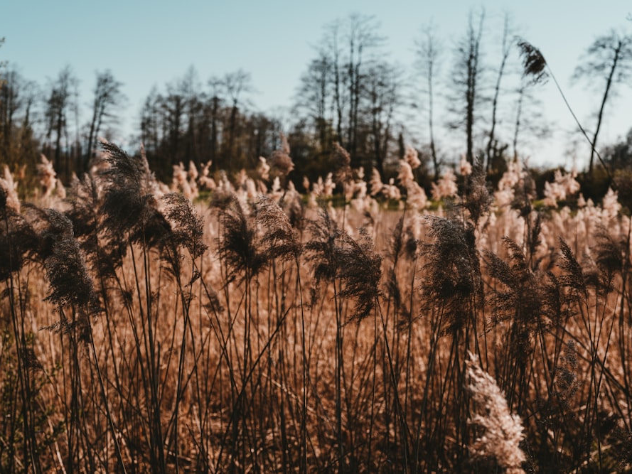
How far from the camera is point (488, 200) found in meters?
2.96

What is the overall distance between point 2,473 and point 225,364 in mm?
2095

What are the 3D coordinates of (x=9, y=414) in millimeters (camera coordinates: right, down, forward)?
(-2121, 1231, 3690)

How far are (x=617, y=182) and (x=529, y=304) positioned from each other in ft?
11.4

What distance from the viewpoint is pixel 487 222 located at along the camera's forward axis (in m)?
3.72

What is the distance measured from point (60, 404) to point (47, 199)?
5.61m

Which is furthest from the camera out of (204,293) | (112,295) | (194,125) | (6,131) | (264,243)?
(194,125)

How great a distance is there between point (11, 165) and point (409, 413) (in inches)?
522

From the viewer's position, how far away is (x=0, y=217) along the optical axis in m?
2.89

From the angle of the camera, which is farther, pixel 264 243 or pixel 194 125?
pixel 194 125

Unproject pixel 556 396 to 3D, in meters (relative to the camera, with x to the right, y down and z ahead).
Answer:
(1.04, 0.69, 2.24)

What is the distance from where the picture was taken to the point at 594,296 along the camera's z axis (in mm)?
3157

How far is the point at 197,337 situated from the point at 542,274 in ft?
11.4

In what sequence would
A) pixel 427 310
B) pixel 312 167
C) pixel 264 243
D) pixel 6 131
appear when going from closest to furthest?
pixel 427 310, pixel 264 243, pixel 6 131, pixel 312 167

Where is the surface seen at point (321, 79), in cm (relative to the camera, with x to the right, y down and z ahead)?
(41, -1114, 3713)

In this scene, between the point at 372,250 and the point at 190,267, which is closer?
the point at 372,250

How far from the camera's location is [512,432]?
1220 mm

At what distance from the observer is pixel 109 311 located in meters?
3.50

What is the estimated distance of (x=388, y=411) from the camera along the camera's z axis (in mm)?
3021

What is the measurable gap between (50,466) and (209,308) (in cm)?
146

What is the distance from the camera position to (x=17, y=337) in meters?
2.75

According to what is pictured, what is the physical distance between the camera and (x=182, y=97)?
4210cm
